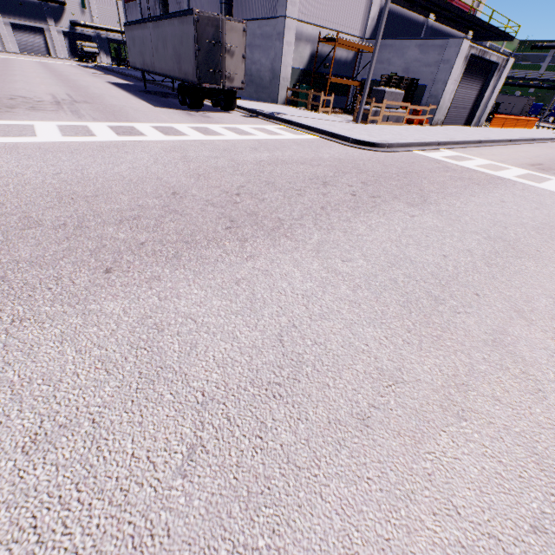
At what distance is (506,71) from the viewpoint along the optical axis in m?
22.4

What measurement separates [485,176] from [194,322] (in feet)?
36.6

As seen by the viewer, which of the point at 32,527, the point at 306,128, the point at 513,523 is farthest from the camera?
the point at 306,128

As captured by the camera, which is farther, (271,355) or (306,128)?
(306,128)

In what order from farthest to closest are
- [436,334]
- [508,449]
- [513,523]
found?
[436,334] > [508,449] > [513,523]

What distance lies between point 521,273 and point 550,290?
1.37ft

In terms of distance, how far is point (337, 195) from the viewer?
6.19 m

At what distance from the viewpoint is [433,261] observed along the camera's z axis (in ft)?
13.7

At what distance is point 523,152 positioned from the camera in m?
16.0

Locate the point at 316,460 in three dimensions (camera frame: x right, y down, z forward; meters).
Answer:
(0.25, 1.20, 1.81)

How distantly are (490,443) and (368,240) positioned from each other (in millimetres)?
3085

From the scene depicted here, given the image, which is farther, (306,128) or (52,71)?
(52,71)

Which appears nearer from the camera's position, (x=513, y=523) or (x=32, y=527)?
(x=32, y=527)

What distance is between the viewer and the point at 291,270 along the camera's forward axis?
3584 mm

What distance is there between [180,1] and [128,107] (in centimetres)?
2514

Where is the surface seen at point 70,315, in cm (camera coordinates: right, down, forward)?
(-192, 35, 258)

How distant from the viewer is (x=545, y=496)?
179 centimetres

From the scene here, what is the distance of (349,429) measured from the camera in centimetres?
200

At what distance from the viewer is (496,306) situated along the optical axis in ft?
11.2

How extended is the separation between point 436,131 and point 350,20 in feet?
38.0

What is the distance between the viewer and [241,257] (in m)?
3.70

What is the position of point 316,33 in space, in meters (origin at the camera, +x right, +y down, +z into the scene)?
(2.84, -17.58, 19.98)

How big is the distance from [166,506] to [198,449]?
31 cm
